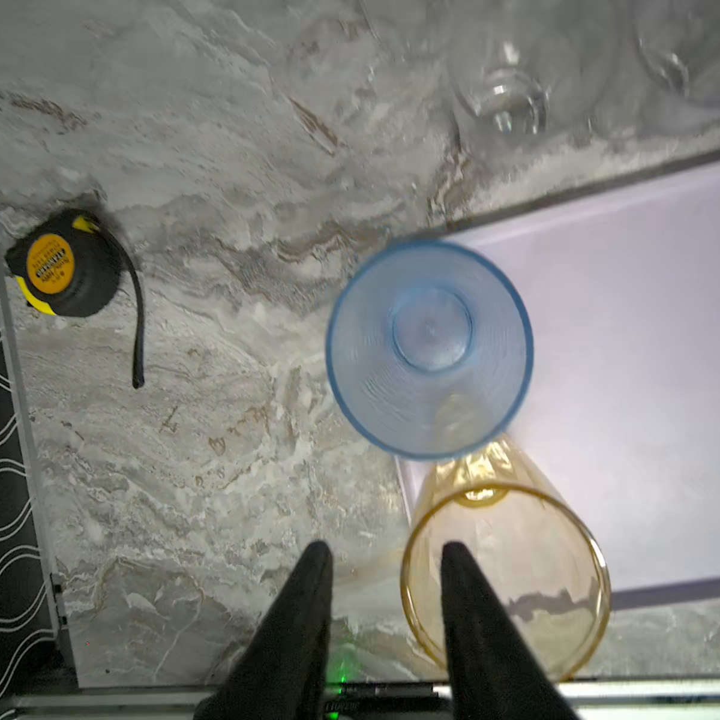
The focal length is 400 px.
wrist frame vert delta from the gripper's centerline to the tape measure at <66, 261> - Up 0.1 inches.
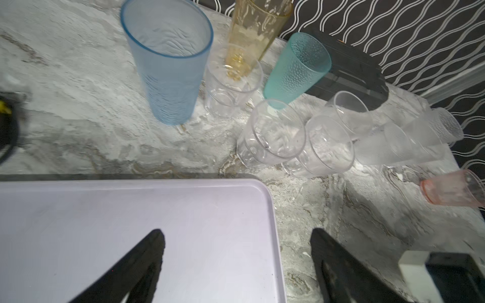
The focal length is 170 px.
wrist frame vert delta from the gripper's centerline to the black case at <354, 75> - Up 1.7 inches.
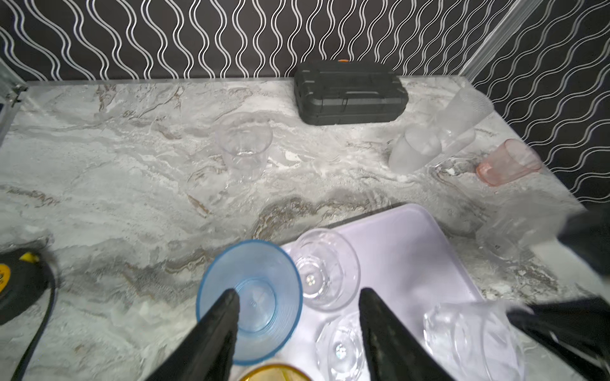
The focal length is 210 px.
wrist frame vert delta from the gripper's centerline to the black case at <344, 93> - Up 1.5 inches.
